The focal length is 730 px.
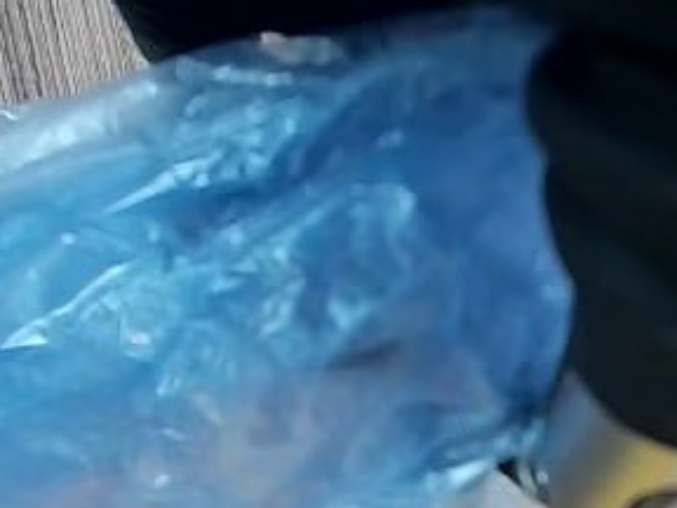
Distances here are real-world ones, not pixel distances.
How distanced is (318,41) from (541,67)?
0.038 metres

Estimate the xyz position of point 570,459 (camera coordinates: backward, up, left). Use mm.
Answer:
(-97, -29, -32)

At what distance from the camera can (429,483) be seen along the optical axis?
0.112 metres

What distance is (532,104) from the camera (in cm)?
7.3

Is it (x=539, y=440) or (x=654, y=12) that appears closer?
(x=654, y=12)

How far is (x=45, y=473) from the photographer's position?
123 millimetres

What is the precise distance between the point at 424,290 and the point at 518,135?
24 mm

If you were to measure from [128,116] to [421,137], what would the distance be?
0.118 feet

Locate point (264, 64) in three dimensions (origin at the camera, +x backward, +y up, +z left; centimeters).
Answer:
(-10.0, 2.3, 0.9)

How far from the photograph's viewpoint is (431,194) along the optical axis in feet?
0.319

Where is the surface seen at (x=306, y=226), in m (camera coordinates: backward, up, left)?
(-0.099, 0.003, 0.004)

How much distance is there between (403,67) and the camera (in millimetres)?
94

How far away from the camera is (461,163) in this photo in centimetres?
9.5

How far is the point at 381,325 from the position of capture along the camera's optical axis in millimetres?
102

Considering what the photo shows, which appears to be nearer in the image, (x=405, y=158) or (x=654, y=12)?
(x=654, y=12)

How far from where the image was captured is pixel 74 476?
4.71 inches

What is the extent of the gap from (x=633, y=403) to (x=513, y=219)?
1.15 inches

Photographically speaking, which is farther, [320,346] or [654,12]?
[320,346]

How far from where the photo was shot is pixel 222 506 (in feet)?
0.366
